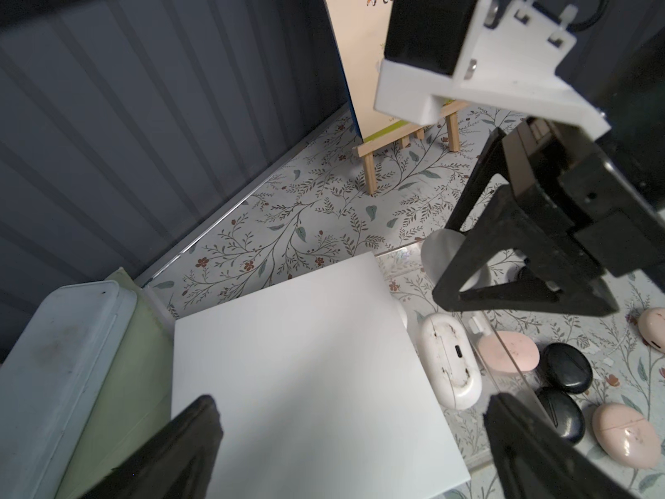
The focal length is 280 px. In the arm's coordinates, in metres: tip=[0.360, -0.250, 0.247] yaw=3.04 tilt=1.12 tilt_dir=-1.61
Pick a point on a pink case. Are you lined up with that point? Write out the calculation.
Pink case: pixel (624, 432)
Where the gripper would land if it went straight down: (369, 435)
Gap right in the image: about 0.222 m
Gap up in the image: about 0.011 m
Image right, in the arm's axes = (cos(yaw), sin(yaw)) = (cos(3.04), sin(3.04)) = (-0.995, 0.101)
Image up, in the arm's axes = (-sin(yaw), cos(yaw)) = (-0.101, -0.995)
Move = gap right * image right + gap up * image up = 0.222 * (-0.995, 0.101) + 0.011 * (-0.101, -0.995) = (-0.222, 0.011) m
New position = tip + move = (0.360, -0.250) + (-0.222, 0.011) = (0.138, -0.239) m
Distance to move = sqrt((-0.222)^2 + 0.011^2) = 0.222 m
Lined up (within 0.02 m)? 0.222 >= 0.02, so no
